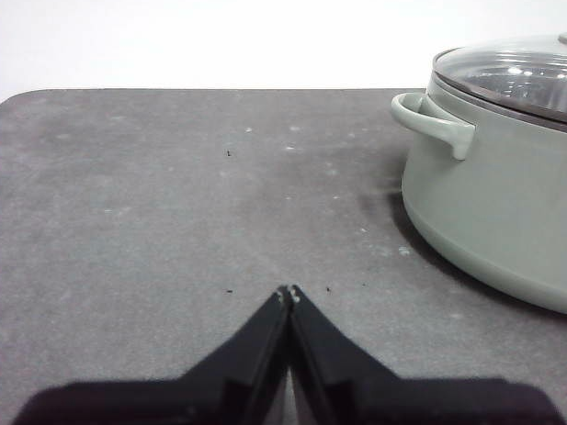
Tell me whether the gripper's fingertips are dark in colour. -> Yes, the gripper's fingertips are dark.
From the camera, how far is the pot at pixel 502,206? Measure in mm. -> 267
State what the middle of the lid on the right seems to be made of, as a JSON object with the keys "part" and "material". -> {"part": "middle of the lid", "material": "clear glass"}
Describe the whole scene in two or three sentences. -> A pale grey-green pot with a lid sits at the right edge of a mottled dark grey surface, partly cut off by the frame. The rest of the surface is mostly bare apart from a few small specks, and the background is plain white. The dark tips of a gripper reach in from the bottom of the view.
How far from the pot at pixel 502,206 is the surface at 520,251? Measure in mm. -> 31
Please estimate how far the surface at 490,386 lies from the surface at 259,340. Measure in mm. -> 51
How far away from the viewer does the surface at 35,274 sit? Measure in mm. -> 315
